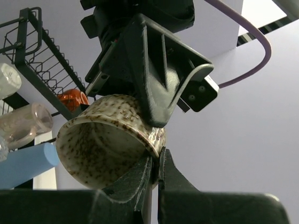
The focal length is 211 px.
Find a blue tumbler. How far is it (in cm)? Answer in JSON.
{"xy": [22, 165], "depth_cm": 46.3}
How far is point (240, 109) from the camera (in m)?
0.772
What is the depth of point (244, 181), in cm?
64.7
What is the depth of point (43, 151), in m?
0.473
